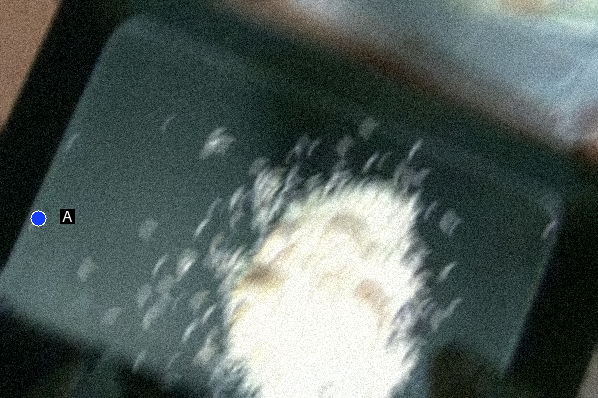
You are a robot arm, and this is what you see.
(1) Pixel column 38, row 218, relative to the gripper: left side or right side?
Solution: Left.
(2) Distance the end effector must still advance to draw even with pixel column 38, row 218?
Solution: Approx. 0.151 m.
